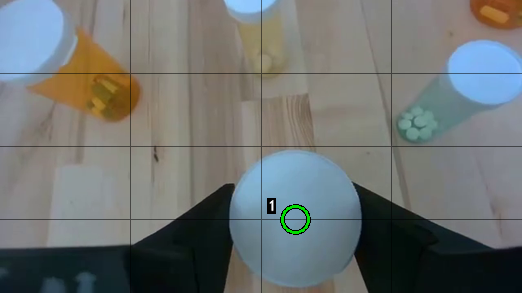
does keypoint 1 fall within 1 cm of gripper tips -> no
